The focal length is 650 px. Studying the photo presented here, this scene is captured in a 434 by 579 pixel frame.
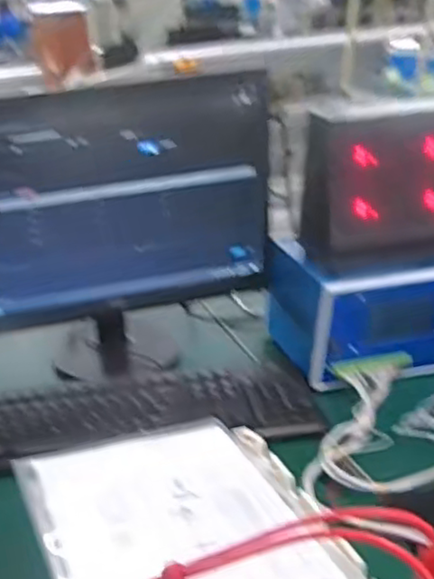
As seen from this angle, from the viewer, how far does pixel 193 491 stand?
1.414 feet

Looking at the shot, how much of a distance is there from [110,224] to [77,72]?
82.01 inches

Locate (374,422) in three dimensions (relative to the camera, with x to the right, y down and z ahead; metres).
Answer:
(0.182, 0.156, 0.774)

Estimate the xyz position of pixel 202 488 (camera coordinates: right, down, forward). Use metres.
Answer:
(-0.009, 0.135, 0.434)

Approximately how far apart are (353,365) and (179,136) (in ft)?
1.139

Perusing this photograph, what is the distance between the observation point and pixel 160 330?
1022 millimetres

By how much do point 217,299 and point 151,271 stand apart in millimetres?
211

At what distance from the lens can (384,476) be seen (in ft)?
2.289

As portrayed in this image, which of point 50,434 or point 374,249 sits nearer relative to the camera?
point 50,434

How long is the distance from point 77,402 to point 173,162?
31.7cm

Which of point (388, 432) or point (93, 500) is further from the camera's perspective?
point (388, 432)

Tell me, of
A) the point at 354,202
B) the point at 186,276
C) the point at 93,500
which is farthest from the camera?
the point at 186,276

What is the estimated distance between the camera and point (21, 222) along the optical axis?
796mm

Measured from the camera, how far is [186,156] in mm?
853

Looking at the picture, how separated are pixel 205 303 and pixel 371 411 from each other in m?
0.352

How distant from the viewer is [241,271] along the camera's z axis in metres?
0.911

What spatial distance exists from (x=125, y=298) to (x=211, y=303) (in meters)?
0.214

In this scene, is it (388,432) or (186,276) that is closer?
(388,432)

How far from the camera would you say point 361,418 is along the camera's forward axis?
0.770 metres

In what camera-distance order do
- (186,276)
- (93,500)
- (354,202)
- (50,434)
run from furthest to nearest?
(186,276), (354,202), (50,434), (93,500)

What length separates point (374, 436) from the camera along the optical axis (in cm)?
75.6

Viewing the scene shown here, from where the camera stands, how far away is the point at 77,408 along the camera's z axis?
75.6cm

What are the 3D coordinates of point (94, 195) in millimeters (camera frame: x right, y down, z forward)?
(-150, -112, 817)
